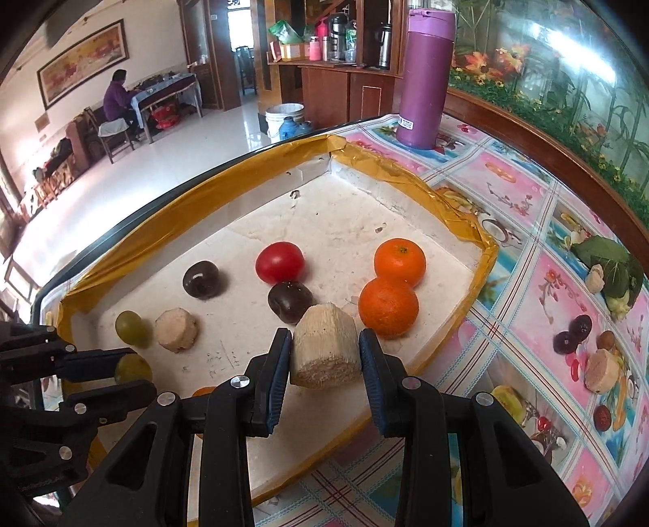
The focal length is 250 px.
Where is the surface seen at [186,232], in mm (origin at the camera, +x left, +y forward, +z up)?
(111, 181, 32)

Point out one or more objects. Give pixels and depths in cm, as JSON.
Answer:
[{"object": "sugarcane chunk", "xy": [326, 352], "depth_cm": 9.8}]

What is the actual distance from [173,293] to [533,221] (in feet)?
1.255

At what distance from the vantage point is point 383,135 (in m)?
0.329

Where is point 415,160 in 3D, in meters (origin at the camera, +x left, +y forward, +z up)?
(-0.119, 0.282, 0.141)

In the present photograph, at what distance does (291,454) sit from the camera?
10.6cm

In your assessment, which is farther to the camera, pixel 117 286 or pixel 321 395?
pixel 117 286

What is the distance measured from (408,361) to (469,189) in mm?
223

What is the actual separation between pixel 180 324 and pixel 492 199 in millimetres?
331

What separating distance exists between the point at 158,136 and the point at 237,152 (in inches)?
72.01

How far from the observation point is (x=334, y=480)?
0.098 meters

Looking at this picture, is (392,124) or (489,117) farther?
(489,117)

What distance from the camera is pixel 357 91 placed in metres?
1.071

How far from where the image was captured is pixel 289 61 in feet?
4.167

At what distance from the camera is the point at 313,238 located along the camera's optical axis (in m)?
0.196

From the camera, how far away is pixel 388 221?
20.3 centimetres

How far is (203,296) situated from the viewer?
160 millimetres

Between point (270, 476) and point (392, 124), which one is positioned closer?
point (270, 476)
